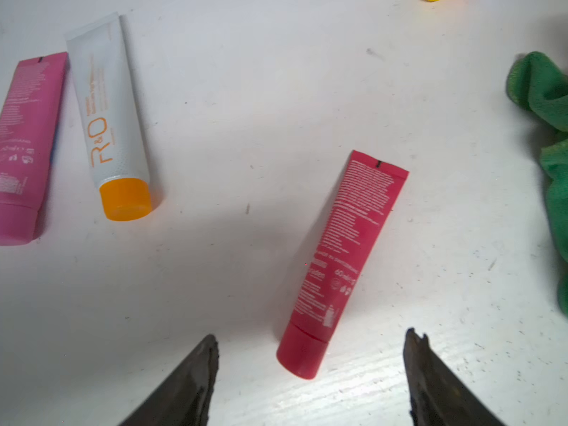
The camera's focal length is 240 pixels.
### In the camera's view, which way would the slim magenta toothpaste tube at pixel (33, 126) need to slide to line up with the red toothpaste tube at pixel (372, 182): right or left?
right

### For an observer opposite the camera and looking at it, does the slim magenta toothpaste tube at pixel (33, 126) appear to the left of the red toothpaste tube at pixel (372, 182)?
no

